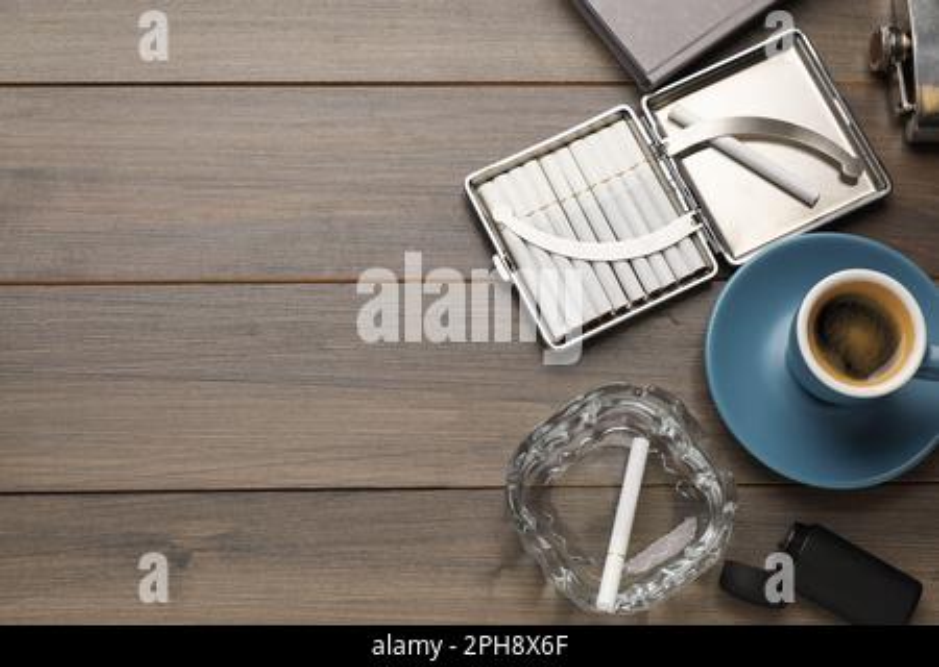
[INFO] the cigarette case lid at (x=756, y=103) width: 3.5 inches
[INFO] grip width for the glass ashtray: 4.2 inches
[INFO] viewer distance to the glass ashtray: 35.0 inches
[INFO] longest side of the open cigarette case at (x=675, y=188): 7.2 inches
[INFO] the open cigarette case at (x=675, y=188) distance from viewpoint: 35.5 inches
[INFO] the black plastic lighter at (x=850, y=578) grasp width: 1.2 inches
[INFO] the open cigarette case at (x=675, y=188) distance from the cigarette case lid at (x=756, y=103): 2.4 inches
